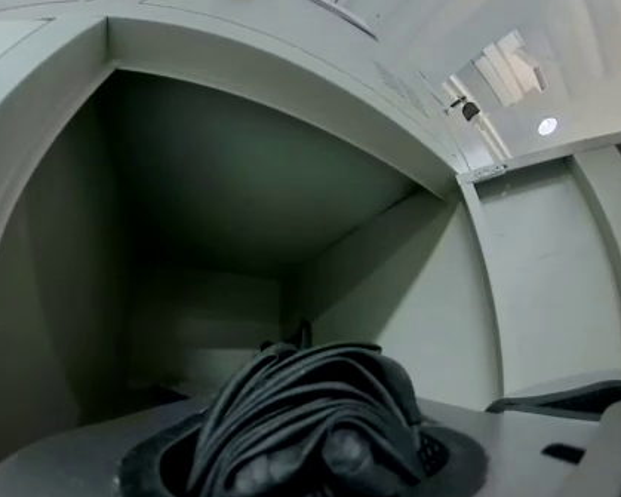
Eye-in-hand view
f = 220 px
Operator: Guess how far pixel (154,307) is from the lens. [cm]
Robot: 32.9 centimeters
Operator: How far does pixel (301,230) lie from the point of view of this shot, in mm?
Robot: 295 millimeters
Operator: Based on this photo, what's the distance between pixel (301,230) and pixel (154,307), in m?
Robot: 0.287 meters
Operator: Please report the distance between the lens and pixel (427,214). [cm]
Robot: 20.2 centimeters
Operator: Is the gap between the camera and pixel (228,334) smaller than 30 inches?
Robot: yes
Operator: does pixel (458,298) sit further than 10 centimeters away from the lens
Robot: yes
